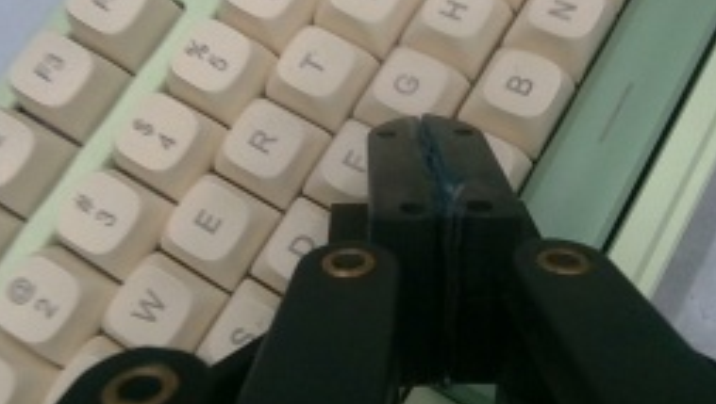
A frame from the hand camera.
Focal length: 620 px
Estimate how far from the lens the spot at (x=134, y=371) is. (in millimeters) Number only.

65

Estimate how far from the lens the keyboard at (x=213, y=52) is. (in millimeters) Number only.

125

Estimate how far from the lens the spot at (x=60, y=38) is. (in millimeters) Number only.

128

Estimate how far from the lens the spot at (x=618, y=326) is. (in millimeters) Number only.

65

Estimate how far from the lens the spot at (x=224, y=204) is. (in millimeters) Number only.

118

Estimate how far from the lens the spot at (x=626, y=227) is. (in millimeters) Number only.

111

ok so the spot at (x=321, y=337) and the spot at (x=355, y=221), which one is further away from the camera in this shot

spot at (x=355, y=221)

